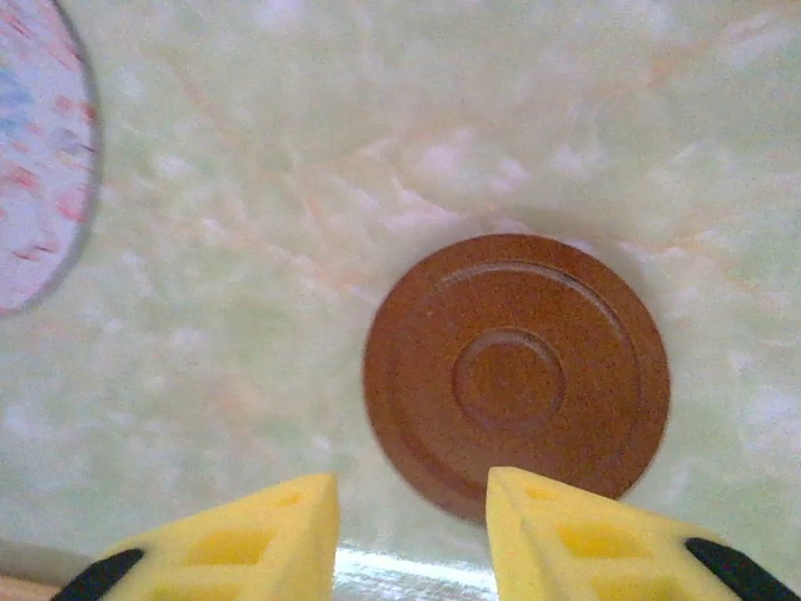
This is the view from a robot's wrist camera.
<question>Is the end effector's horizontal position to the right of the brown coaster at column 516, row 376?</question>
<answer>Nope.</answer>
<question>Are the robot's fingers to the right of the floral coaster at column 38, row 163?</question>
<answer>Yep.</answer>
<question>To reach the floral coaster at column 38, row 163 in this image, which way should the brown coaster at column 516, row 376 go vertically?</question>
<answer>Up.</answer>
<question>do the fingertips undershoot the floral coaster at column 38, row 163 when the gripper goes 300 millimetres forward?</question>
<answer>Nope.</answer>
